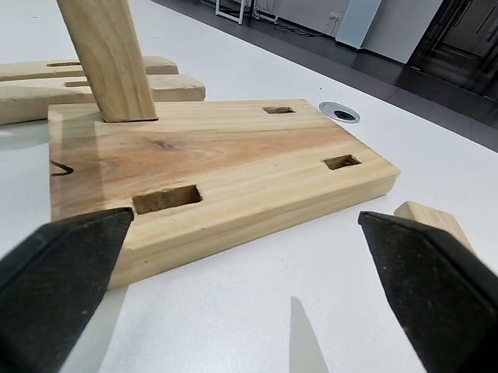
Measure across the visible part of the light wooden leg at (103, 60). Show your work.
True size ≈ 3.2 cm
Edges: (82, 66), (139, 51)
Size in pixels = √((139 - 82)² + (66 - 51)²) = 59 px
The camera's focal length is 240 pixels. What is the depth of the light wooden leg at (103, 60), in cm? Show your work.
Depth = focal length · true size / size in pixels = 240 · 3.2 / 59 = 13.0 cm
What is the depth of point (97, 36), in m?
0.123
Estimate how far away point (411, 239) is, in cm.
6.8
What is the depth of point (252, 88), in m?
0.282
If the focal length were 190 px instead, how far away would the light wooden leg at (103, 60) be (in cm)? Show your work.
Depth = focal length · true size / size in pixels = 190 · 3.2 / 59 = 10.3 cm
